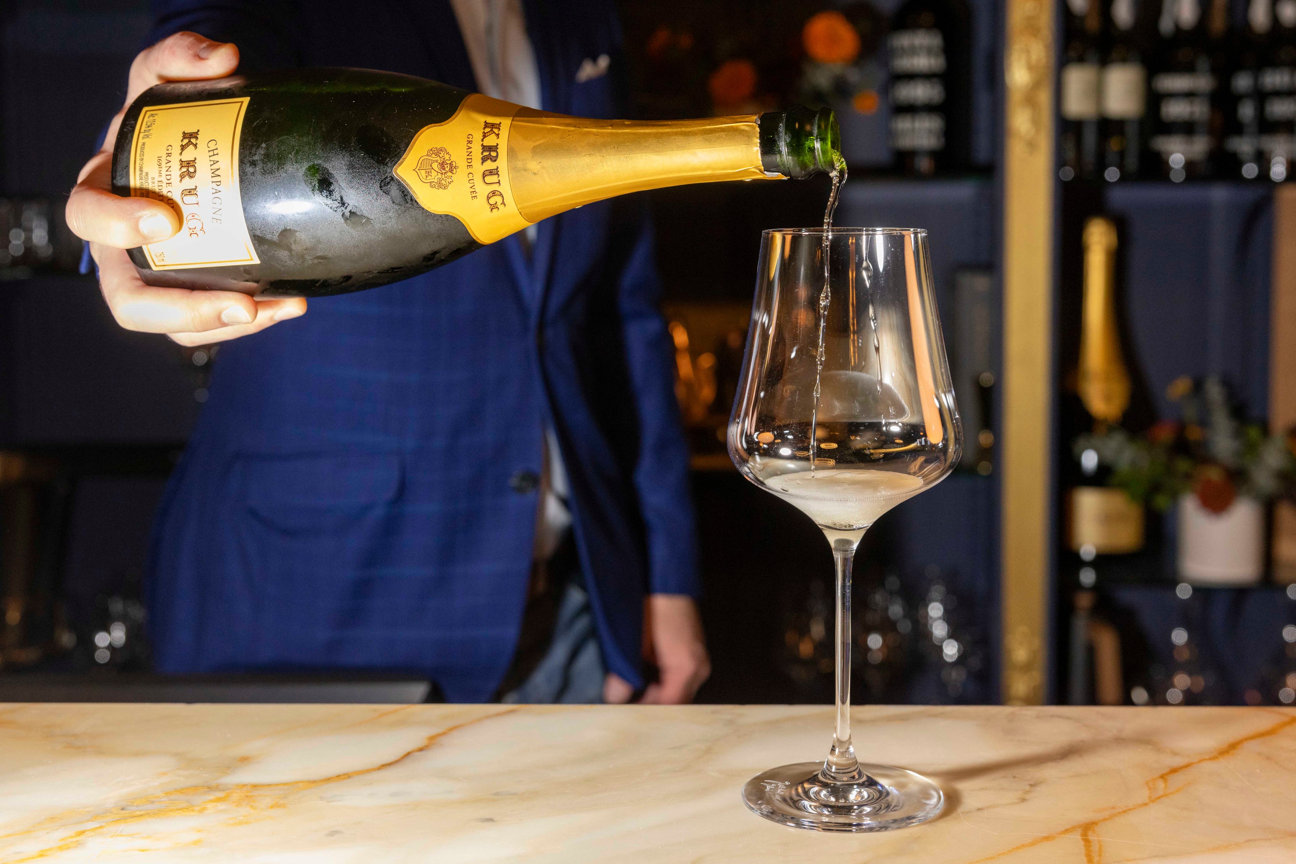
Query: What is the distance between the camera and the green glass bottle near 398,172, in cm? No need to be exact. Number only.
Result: 85
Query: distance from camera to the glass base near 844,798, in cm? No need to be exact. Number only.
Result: 67
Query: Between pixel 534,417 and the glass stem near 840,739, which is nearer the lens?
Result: glass stem near 840,739
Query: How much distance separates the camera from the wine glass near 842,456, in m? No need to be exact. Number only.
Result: 0.70
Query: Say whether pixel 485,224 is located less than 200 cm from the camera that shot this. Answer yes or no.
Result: Yes.
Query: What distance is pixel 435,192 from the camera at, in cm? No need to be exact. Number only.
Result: 85
